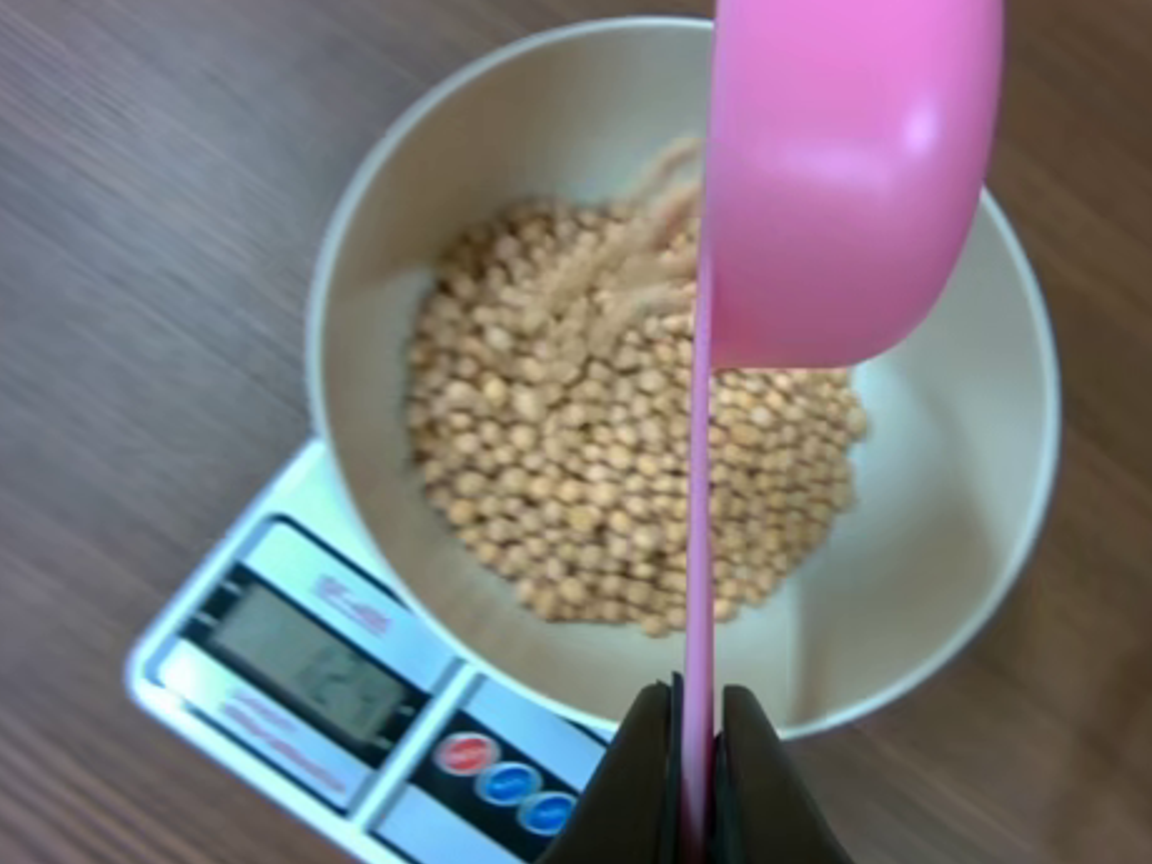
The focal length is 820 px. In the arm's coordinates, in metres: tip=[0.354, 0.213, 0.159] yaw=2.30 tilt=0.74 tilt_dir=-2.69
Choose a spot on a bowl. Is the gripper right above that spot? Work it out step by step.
Bowl: pixel (552, 116)
Spot straight below the gripper: (605, 695)
Gap right in the image ≈ -0.019 m
Gap up in the image ≈ 0.141 m
Image right, in the arm's axes = (cos(yaw), sin(yaw)) = (cos(2.30), sin(2.30)) = (-0.666, 0.746)
Image up, in the arm's axes = (-sin(yaw), cos(yaw)) = (-0.746, -0.666)
Move = gap right × image right + gap up × image up = -0.019 × (-0.666, 0.746) + 0.141 × (-0.746, -0.666) = (-0.093, -0.108) m
Target = tip + move = (0.354, 0.213) + (-0.093, -0.108) = (0.261, 0.105) m
Distance to move = √((-0.093)² + (-0.108)²) = 0.143 m
Lined up (within 0.02 m)? 0.143 ≥ 0.02, so no
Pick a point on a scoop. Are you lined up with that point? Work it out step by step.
Scoop: pixel (852, 56)
Spot straight below the gripper: (605, 695)
Gap right in the image ≈ 0.011 m
Gap up in the image ≈ 0.074 m
Image right, in the arm's axes = (cos(yaw), sin(yaw)) = (cos(2.30), sin(2.30)) = (-0.666, 0.746)
Image up, in the arm's axes = (-sin(yaw), cos(yaw)) = (-0.746, -0.666)
Move = gap right × image right + gap up × image up = 0.011 × (-0.666, 0.746) + 0.074 × (-0.746, -0.666) = (-0.063, -0.041) m
Target = tip + move = (0.354, 0.213) + (-0.063, -0.041) = (0.291, 0.172) m
Distance to move = √((-0.063)² + (-0.041)²) = 0.075 m
Lined up (within 0.02 m)? 0.075 ≥ 0.02, so no
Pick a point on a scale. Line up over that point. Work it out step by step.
Scale: pixel (291, 669)
Spot straight below the gripper: (605, 695)
Gap right in the image ≈ -0.077 m
Gap up in the image ≈ 0.003 m
Image right, in the arm's axes = (cos(yaw), sin(yaw)) = (cos(2.30), sin(2.30)) = (-0.666, 0.746)
Image up, in the arm's axes = (-sin(yaw), cos(yaw)) = (-0.746, -0.666)
Move = gap right × image right + gap up × image up = -0.077 × (-0.666, 0.746) + 0.003 × (-0.746, -0.666) = (0.049, -0.059) m
Target = tip + move = (0.354, 0.213) + (0.049, -0.059) = (0.403, 0.154) m
Distance to move = √(0.049² + (-0.059)²) = 0.077 m
Lined up before the move (within 0.02 m)? 0.077 ≥ 0.02, so no
